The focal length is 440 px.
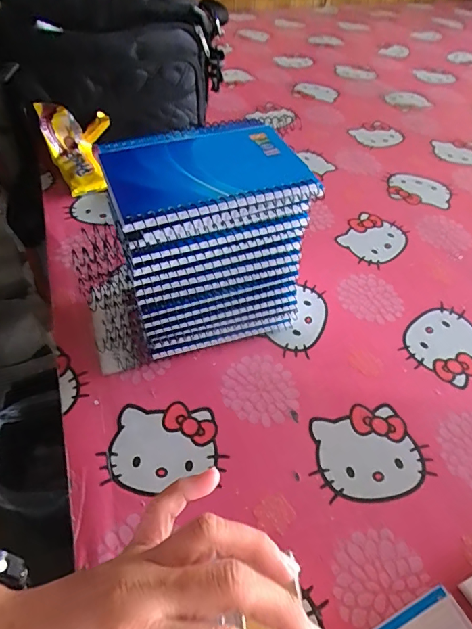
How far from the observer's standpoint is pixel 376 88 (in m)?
0.807

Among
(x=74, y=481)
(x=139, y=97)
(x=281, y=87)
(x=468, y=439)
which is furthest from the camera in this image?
(x=281, y=87)

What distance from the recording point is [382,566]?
0.937ft

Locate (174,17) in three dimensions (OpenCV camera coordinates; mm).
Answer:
(-85, -411, 611)

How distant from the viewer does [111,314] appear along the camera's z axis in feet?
1.070

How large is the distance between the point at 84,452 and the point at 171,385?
0.276 feet

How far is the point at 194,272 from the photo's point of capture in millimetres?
322

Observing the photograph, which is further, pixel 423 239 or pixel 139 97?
pixel 139 97

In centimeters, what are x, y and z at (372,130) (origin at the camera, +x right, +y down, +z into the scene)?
(21.4, -28.9, 69.1)

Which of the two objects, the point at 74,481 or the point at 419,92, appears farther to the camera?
the point at 419,92

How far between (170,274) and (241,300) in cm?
7.2

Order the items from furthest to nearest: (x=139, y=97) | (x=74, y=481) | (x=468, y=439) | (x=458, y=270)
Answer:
(x=139, y=97)
(x=458, y=270)
(x=468, y=439)
(x=74, y=481)

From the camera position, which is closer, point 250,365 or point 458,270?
point 250,365

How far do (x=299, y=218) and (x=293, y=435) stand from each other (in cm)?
16.6

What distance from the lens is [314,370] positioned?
38.5cm

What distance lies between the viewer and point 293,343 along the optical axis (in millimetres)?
402

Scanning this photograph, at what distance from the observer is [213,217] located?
281mm

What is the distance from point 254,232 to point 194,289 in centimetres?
6.3

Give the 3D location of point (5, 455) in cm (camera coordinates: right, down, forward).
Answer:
(-50.8, 31.1, 97.3)

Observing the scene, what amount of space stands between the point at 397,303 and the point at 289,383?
5.94 inches

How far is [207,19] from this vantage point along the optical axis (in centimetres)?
56.2

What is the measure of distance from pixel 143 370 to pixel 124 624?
22.8cm

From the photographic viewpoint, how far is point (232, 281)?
344 millimetres
